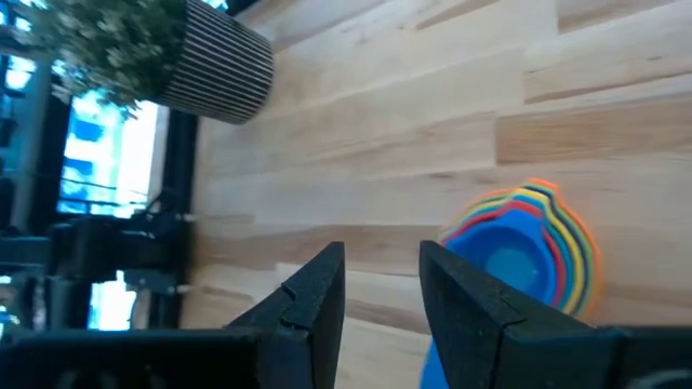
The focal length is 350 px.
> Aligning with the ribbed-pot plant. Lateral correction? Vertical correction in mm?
203 mm left, then 68 mm up
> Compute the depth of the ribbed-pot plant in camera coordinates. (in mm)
354 mm
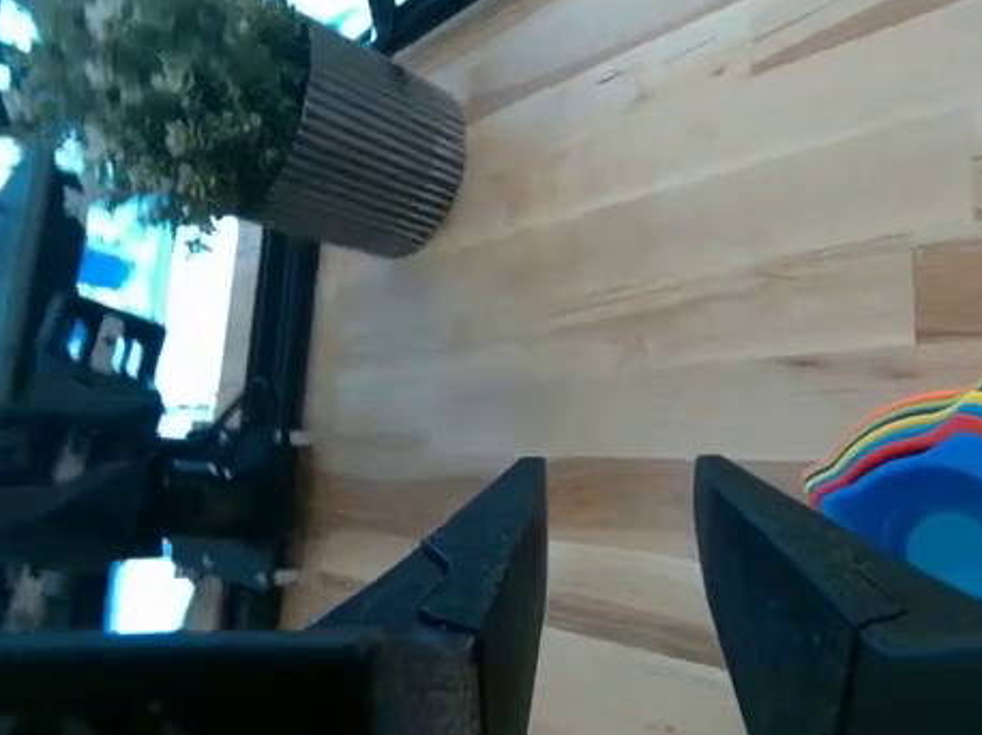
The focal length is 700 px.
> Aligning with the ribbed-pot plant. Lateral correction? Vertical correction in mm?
180 mm left, then 53 mm up
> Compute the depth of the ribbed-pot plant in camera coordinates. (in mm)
357 mm
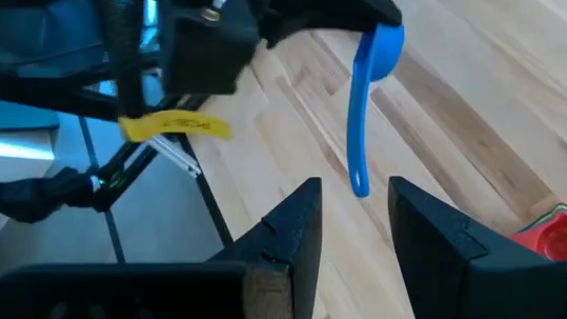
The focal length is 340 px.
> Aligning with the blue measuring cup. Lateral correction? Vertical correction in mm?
23 mm right, then 34 mm up
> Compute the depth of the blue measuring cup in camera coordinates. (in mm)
211 mm
